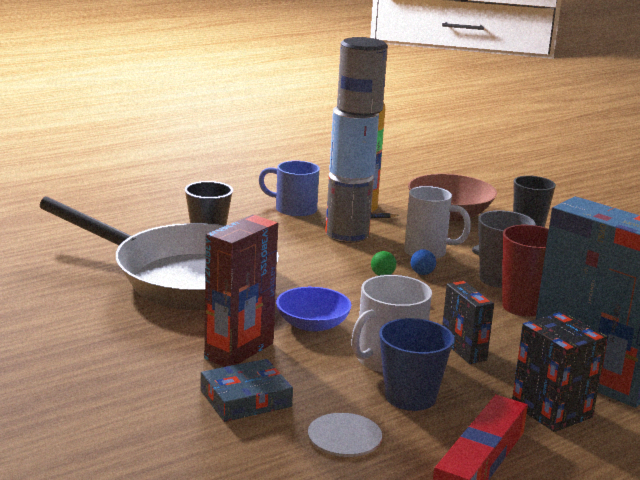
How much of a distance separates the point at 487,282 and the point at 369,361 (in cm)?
33.7

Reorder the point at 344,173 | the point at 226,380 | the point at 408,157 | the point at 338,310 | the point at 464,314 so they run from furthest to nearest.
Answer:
the point at 408,157 → the point at 344,173 → the point at 338,310 → the point at 464,314 → the point at 226,380

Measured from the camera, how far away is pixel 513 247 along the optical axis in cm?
154.1

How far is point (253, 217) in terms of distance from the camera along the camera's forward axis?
140.8 cm

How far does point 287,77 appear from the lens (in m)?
2.77

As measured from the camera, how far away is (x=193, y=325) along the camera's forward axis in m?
1.50

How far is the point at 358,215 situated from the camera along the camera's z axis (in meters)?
1.78

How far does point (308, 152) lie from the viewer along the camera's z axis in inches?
87.47

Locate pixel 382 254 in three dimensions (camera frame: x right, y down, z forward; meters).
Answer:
(0.096, 0.022, 1.666)

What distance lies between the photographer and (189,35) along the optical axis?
3.15 metres

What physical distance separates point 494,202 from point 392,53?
1.16 meters

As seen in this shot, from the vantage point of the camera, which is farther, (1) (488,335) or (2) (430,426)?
(1) (488,335)

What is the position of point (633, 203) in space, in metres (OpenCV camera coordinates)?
(0.590, -0.069, 2.044)

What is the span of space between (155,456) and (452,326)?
0.46 meters

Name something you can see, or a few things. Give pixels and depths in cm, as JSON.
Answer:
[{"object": "box", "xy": [246, 389], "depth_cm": 129.9}]

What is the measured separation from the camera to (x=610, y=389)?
4.518 feet

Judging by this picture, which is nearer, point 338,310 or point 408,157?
point 338,310

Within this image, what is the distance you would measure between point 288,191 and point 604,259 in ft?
2.26
